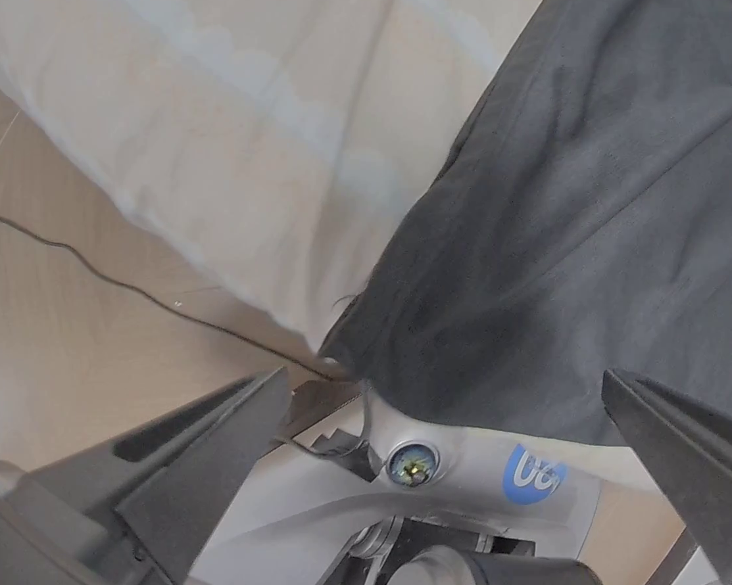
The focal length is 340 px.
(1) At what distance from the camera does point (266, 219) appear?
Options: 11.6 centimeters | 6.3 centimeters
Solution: 11.6 centimeters
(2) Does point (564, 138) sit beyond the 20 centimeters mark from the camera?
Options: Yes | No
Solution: No
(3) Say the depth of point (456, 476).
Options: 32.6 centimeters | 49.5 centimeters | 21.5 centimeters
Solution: 32.6 centimeters
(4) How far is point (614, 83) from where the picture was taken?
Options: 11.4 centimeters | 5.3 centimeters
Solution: 11.4 centimeters
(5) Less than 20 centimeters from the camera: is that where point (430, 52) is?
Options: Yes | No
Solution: Yes
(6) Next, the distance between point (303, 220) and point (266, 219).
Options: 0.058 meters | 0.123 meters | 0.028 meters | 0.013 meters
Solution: 0.013 meters
